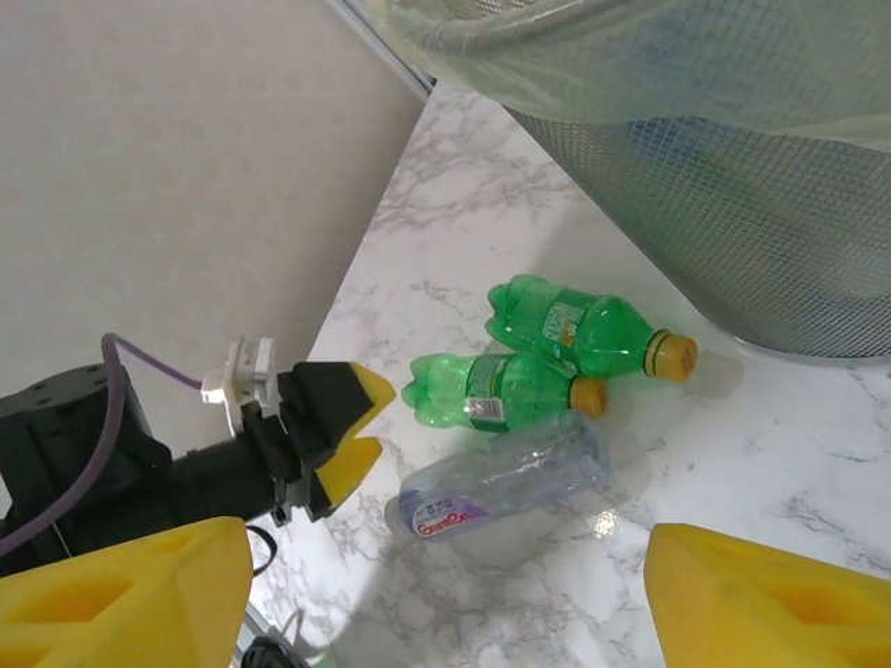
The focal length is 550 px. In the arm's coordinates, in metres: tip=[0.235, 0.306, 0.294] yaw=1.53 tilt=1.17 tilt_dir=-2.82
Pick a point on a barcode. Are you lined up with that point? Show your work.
Barcode: at (481, 409)
Spot straight below the gripper: (812, 660)
Gap right in the picture: about -0.154 m
Gap up in the picture: about 0.164 m
Picture right, in the arm's axes = (cos(yaw), sin(yaw)) = (cos(1.53), sin(1.53)) = (0.041, 0.999)
Picture up, in the arm's axes = (-sin(yaw), cos(yaw)) = (-0.999, 0.041)
Move = gap right * picture right + gap up * picture up = -0.154 * (0.041, 0.999) + 0.164 * (-0.999, 0.041) = (-0.170, -0.147) m
Goal = tip + move = (0.235, 0.306) + (-0.170, -0.147) = (0.065, 0.159) m
Length of the move = sqrt((-0.170)^2 + (-0.147)^2) = 0.225 m
Lined up (within 0.02 m)? 0.225 >= 0.02, so no
